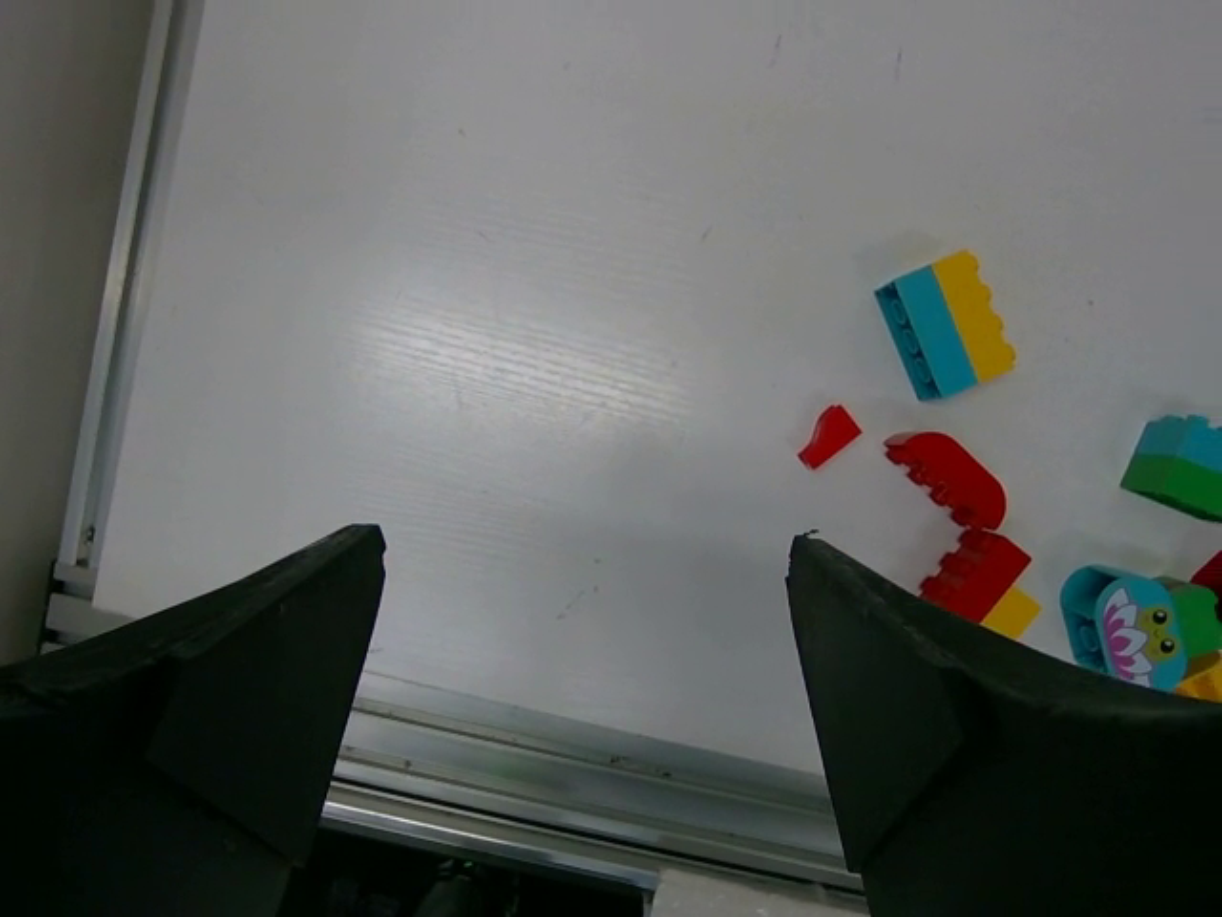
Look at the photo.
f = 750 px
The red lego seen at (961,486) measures 1 in across.
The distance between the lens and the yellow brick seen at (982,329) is 14 in.
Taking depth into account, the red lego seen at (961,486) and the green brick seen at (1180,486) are 4 in apart.
